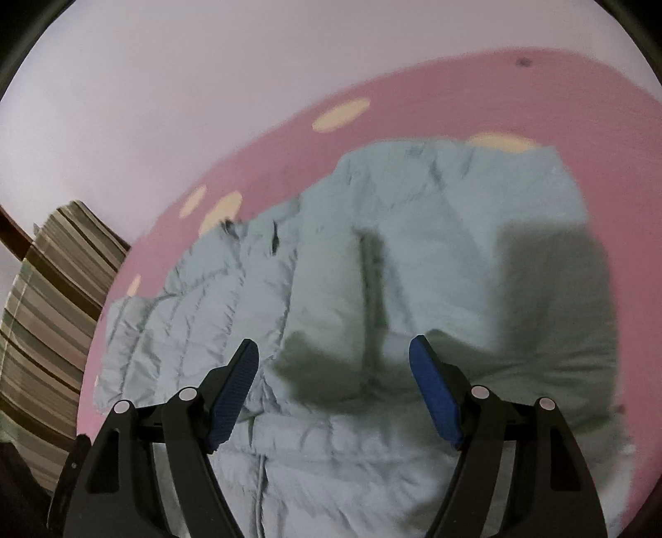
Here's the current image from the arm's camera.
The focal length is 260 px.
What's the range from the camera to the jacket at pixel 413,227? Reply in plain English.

The distance from the camera to the jacket at pixel 413,227 is 7.0 inches.

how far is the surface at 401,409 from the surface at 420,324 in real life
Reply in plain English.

Straight-line distance, the surface at 420,324 to the surface at 401,409: 2.0 inches.

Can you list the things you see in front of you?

I see a light grey-blue quilted garment, a pink surface with pale yellow spots, some striped fabric, and two black gripper fingers with blue pads.

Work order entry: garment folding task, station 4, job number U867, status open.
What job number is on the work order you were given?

U867

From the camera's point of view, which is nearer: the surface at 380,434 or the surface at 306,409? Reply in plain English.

Looking at the surface at 380,434 and the surface at 306,409, what sits nearer the lens is the surface at 380,434.

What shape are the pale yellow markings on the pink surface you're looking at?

They are rounded, like ovals or spots.

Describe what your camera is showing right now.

A pale grey-blue quilted garment lies on a pink surface with yellow spots, with the open gripper's two fingers reaching over it and striped fabric off to the left.

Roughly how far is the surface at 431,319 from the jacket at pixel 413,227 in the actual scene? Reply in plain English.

The straight-line distance between the surface at 431,319 and the jacket at pixel 413,227 is 2.9 inches.

